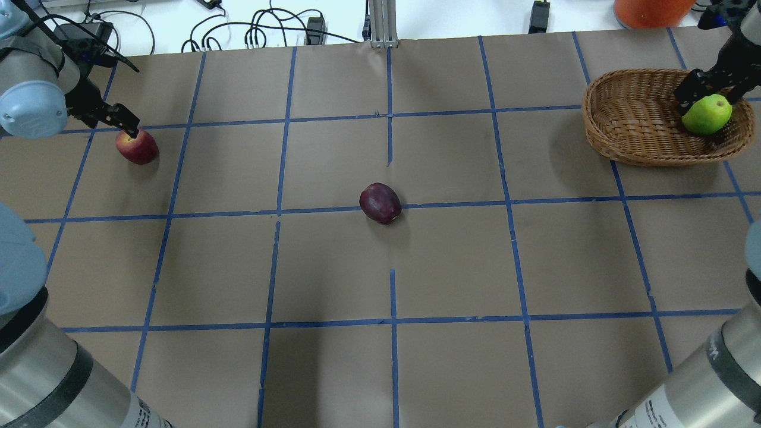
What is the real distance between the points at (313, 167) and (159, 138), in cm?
38.8
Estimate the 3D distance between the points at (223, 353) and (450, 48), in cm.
87.1
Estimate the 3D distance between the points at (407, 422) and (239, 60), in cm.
94.2
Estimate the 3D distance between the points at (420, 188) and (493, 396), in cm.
42.6
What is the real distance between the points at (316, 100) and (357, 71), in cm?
13.1
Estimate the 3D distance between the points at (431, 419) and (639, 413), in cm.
37.5
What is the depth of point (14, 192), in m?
0.950
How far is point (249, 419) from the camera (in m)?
0.729
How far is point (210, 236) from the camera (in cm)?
87.7
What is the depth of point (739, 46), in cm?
63.2
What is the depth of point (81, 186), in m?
0.950
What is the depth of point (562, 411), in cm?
71.2
